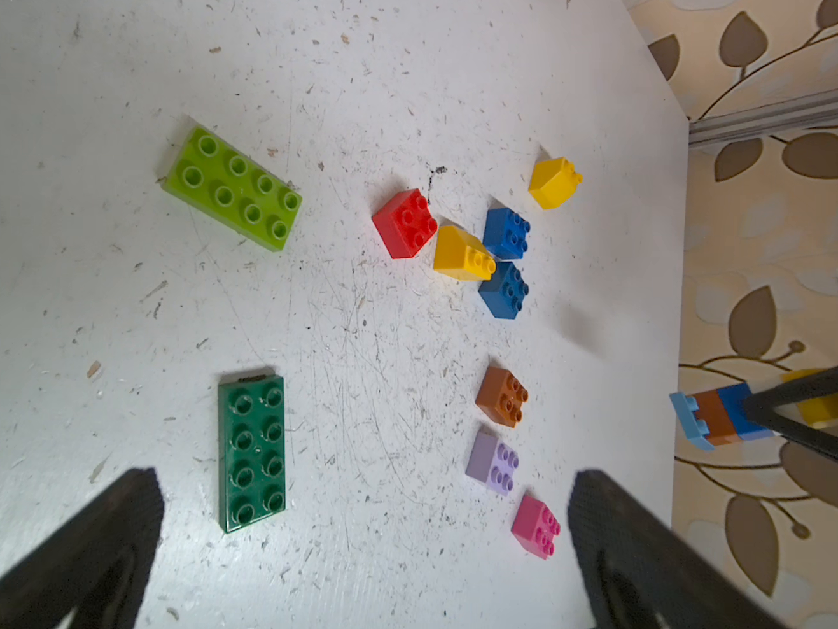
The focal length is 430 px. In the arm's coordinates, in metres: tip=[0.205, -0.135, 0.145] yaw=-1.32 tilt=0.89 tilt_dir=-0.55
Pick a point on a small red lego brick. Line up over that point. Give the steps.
Small red lego brick: pixel (403, 221)
Spot straight below the gripper: (172, 394)
Error right in the picture ≈ 0.124 m
Error up in the picture ≈ 0.086 m
Picture right, in the arm's axes = (cos(yaw), sin(yaw)) = (cos(-1.32), sin(-1.32)) = (0.248, -0.969)
Picture up, in the arm's axes = (-sin(yaw), cos(yaw)) = (0.969, 0.248)
Move = error right × picture right + error up × picture up = 0.124 × (0.248, -0.969) + 0.086 × (0.969, 0.248) = (0.114, -0.099) m
Target = tip + move = (0.205, -0.135) + (0.114, -0.099) = (0.319, -0.234) m
Length of the move = √(0.114² + (-0.099)²) = 0.151 m
Lined up before the move (within 0.02 m)? 0.151 ≥ 0.02, so no
